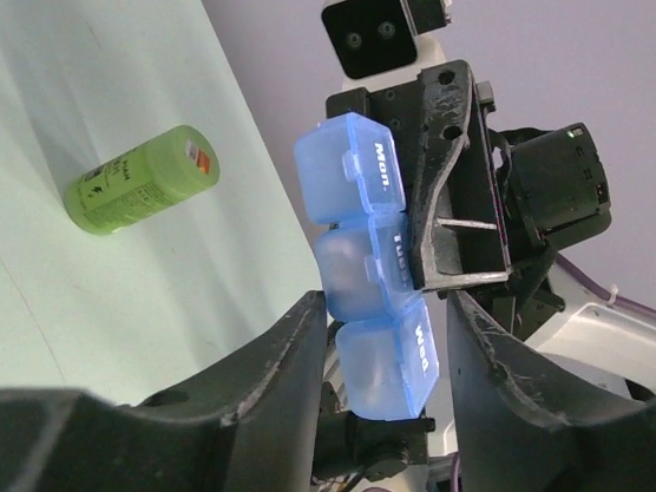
**How far away from the viewer does the spot at column 537, row 149 sit? Use centimeters. Tell me briefly.**
The spot at column 537, row 149 appears at a camera distance of 29 centimeters.

**How far away from the viewer does the spot at column 459, row 244 sit? Use centimeters. Tell me briefly.**
The spot at column 459, row 244 appears at a camera distance of 20 centimeters.

**How far away from the viewer does the spot at column 637, row 104 sit? Use centimeters. Tell me briefly.**
The spot at column 637, row 104 appears at a camera distance of 63 centimeters.

